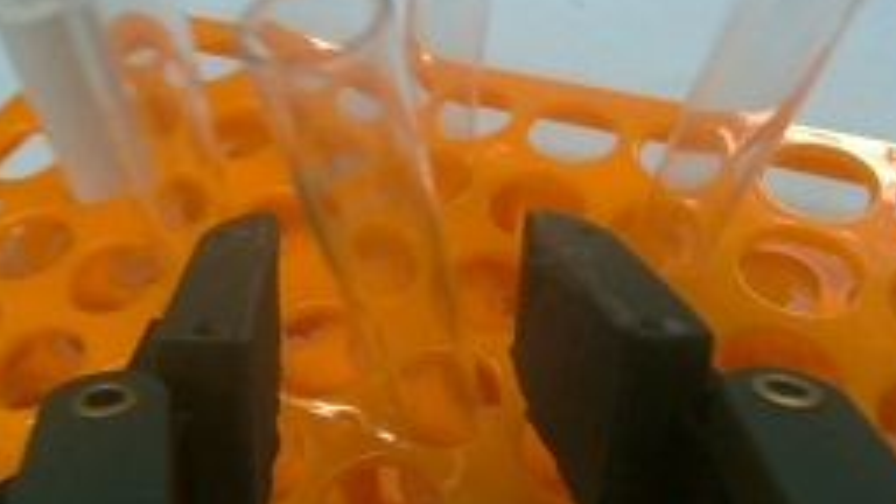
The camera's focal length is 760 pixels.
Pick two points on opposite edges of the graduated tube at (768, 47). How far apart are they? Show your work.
Real size ≈ 1.4 cm
Opposite edges: (726, 22), (816, 76)
Size in pixels = √((816 - 726)² + (76 - 22)²) = 105 px
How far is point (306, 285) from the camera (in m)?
0.138
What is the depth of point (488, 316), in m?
0.131
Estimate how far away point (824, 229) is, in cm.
13.1
